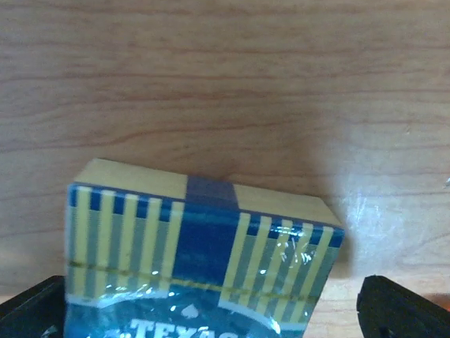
**Question:** How far from the tips of my gripper is the rectangular blue-and-yellow card box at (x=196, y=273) in meters?
**Answer:** Looks like 0.024 m.

